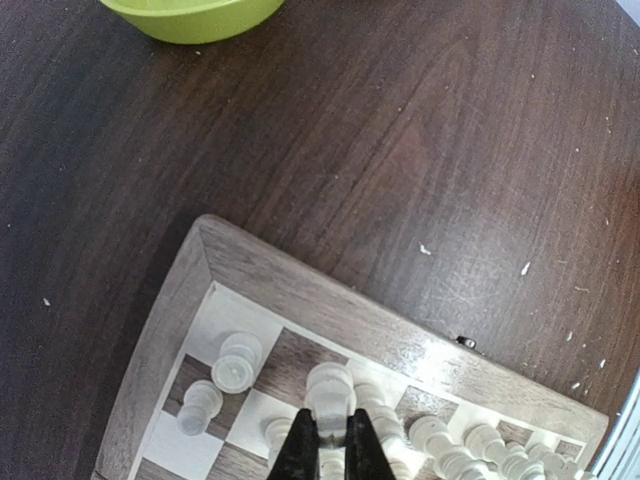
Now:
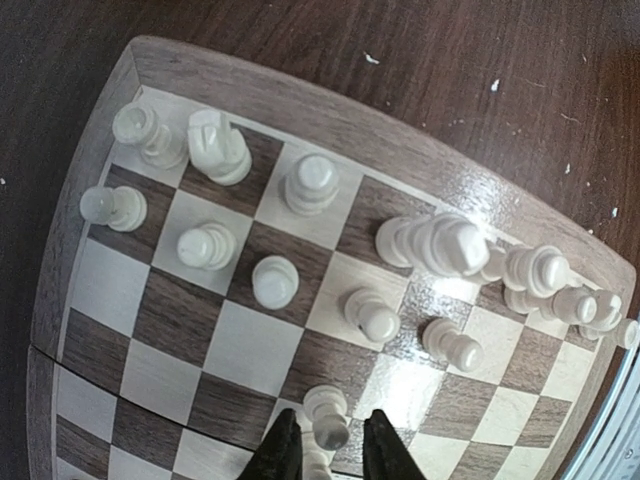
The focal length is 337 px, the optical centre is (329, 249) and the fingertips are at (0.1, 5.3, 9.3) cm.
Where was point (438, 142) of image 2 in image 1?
[469, 353]
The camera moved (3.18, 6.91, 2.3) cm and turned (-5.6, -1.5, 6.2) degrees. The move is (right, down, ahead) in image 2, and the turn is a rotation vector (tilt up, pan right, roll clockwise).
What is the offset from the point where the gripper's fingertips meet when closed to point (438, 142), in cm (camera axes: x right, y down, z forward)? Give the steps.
Same point in image 1: (469, 353)
Lens distortion: too large to triangulate
Estimated depth: about 12.2 cm
Right of the camera: about 4.2 cm
Down from the camera: about -4.2 cm
Offset = (right, down, depth) - fingertips = (4.2, -4.2, 12.2) - (0.1, 5.3, 9.3) = (4.1, -9.5, 2.9) cm
Between the fingers? no
